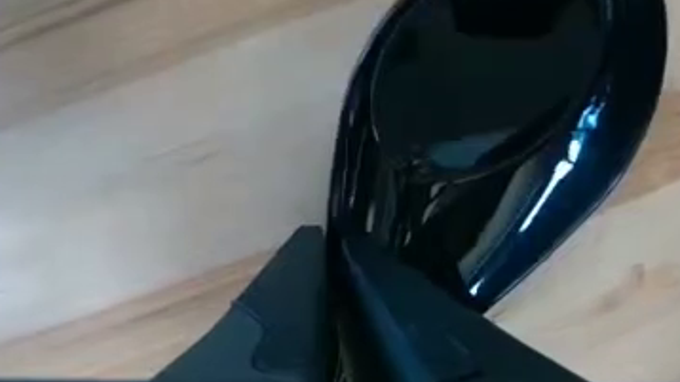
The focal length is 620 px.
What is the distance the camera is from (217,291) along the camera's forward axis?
0.392 ft

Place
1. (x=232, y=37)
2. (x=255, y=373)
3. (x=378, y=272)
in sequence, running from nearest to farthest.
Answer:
(x=255, y=373), (x=378, y=272), (x=232, y=37)

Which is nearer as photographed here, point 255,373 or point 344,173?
point 255,373

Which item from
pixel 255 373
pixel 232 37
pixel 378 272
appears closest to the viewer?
pixel 255 373

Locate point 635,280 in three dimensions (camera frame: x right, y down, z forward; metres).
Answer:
(0.063, 0.019, 0.139)

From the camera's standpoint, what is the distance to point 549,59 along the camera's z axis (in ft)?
0.34

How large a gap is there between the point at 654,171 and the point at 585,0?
1.82 inches

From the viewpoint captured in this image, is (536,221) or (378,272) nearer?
(378,272)

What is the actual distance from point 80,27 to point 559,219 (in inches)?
3.54

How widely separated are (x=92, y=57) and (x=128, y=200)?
0.087ft

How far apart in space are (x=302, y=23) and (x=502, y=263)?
0.06 meters

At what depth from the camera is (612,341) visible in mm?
142

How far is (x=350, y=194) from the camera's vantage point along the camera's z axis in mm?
102

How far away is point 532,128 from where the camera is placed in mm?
107

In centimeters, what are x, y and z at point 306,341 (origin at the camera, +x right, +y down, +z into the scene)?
(-0.4, 1.6, 6.7)

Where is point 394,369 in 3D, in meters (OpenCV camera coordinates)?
(0.006, 0.020, 0.073)

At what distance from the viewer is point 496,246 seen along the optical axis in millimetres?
110

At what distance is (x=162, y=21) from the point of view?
105 mm

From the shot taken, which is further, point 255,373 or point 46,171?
point 46,171

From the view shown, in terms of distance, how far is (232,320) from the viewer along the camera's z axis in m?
0.07

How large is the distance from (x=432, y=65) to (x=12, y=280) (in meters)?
0.08

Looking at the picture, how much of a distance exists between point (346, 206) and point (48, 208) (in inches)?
2.13

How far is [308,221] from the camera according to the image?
0.12 metres
